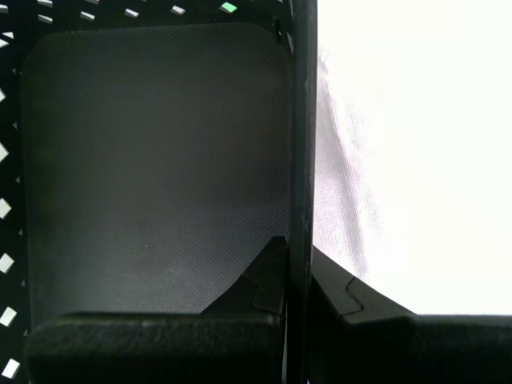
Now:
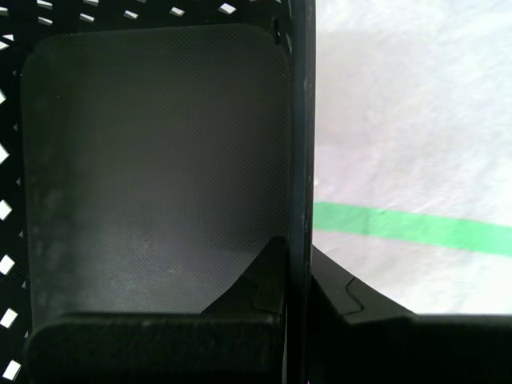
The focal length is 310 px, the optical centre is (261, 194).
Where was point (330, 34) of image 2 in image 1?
out of view
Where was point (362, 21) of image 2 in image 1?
out of view
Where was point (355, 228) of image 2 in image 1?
out of view
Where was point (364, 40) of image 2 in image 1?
out of view
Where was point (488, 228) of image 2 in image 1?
out of view
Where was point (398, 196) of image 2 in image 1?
out of view
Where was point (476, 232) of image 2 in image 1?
out of view
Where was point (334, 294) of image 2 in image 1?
on the gripper
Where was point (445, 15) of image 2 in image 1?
out of view
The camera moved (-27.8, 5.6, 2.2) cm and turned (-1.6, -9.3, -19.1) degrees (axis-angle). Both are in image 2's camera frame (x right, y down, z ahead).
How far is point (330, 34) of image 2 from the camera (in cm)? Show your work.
In image 1: out of view, so can't triangulate
Depth by eye ≈ 21.4 cm
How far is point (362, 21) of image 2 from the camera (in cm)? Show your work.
In image 1: out of view, so can't triangulate
Depth by eye ≈ 21.1 cm
